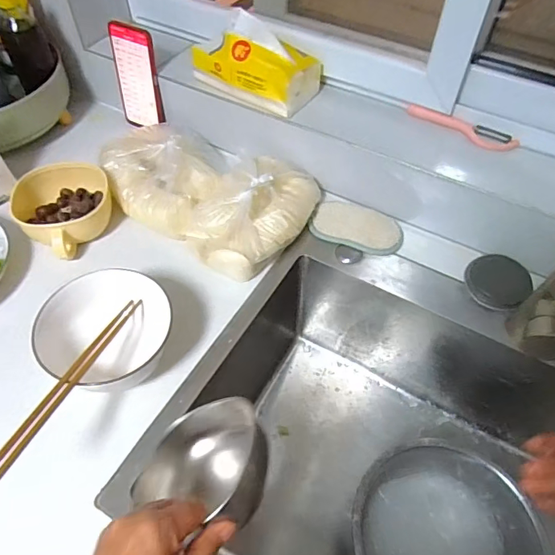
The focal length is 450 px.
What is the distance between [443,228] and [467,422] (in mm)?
303

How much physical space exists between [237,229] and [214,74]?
25.0 cm

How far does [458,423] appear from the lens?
70.0cm

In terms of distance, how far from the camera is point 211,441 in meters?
0.42

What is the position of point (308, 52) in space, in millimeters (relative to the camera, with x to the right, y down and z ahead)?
(46, -332, 663)

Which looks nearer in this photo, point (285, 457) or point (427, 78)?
point (427, 78)

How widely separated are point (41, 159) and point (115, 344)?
1.342 feet

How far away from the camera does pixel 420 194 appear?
67.5 cm

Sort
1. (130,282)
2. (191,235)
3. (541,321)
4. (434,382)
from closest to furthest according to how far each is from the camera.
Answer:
(541,321) < (130,282) < (191,235) < (434,382)

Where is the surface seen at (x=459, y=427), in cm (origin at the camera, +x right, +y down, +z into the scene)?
(27.8, 22.9, 68.4)

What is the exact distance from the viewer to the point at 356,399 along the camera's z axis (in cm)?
71.6

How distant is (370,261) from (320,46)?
0.32 m

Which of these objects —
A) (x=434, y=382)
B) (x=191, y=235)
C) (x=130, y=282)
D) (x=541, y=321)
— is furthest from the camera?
(x=434, y=382)

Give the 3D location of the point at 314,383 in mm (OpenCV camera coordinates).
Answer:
(61, 173, 737)

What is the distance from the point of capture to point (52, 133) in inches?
29.99

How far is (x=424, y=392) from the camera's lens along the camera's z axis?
0.70m

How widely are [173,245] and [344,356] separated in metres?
0.33

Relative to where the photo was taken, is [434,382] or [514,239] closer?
[514,239]

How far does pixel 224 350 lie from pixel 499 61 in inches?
20.31

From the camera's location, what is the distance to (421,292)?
60.1cm

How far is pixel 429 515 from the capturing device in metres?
0.60

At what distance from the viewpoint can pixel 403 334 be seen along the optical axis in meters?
0.65

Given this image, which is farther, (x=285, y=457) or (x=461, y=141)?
(x=285, y=457)
